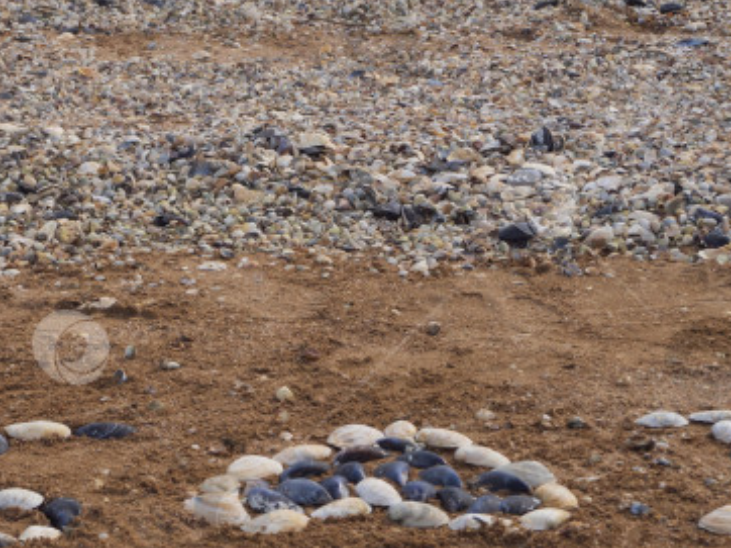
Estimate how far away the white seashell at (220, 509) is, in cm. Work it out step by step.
Opposite edges: (184, 508), (245, 508)
Real size ≈ 18.4 cm
Size in the image = 245 − 184 = 61 px
Focal length ≈ 1320 px
Depth = focal length × real size ÷ size in the image = 1320 × 18.4 ÷ 61 = 398.2 cm
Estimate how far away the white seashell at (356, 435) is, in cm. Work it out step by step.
Opposite edges: (327, 440), (382, 433)
Real size ≈ 18.5 cm
Size in the image = √((382 − 327)² + (440 − 433)²) = 55 px
Depth = focal length × real size ÷ size in the image = 1320 × 18.5 ÷ 55 = 444.0 cm
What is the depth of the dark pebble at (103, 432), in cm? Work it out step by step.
Opposite edges: (73, 431), (134, 431)
Real size ≈ 21.0 cm
Size in the image = 134 − 73 = 61 px
Depth = focal length × real size ÷ size in the image = 1320 × 21.0 ÷ 61 = 454.4 cm
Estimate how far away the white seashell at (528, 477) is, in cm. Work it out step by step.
Opposite edges: (494, 469), (555, 479)
Real size ≈ 19.2 cm
Size in the image = √((555 − 494)² + (479 − 469)²) = 62 px
Depth = focal length × real size ÷ size in the image = 1320 × 19.2 ÷ 62 = 408.8 cm
